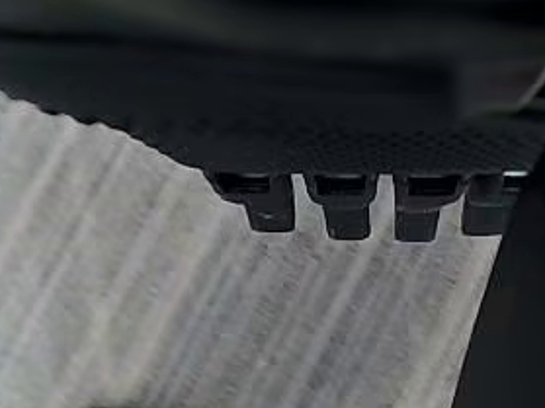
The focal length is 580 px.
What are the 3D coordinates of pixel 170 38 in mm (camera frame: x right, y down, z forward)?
(-7, -12, 51)

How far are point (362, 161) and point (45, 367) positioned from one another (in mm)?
593

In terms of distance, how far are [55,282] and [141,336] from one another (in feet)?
0.313

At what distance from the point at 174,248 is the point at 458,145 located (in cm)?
57.1

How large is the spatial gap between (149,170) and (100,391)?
0.736ft

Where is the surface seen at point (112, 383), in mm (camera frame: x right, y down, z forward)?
(-158, 177, 591)

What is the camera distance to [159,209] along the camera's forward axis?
627mm

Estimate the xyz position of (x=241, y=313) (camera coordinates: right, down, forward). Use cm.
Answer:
(-3.3, 11.0, 60.5)

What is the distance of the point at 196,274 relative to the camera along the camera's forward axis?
61.4 cm

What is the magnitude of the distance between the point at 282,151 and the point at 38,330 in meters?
0.591

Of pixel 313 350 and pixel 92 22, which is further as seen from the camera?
pixel 313 350

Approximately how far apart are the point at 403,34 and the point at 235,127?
23 millimetres

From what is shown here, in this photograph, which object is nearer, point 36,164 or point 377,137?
point 377,137

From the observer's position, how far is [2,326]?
1.980 ft

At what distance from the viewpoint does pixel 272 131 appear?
6.6cm

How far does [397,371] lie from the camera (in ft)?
1.930

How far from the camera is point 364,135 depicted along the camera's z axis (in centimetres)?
6.3

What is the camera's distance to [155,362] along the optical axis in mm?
595

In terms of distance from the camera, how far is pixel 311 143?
0.069m

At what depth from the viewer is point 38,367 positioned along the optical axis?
0.595 meters

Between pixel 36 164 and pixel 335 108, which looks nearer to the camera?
pixel 335 108
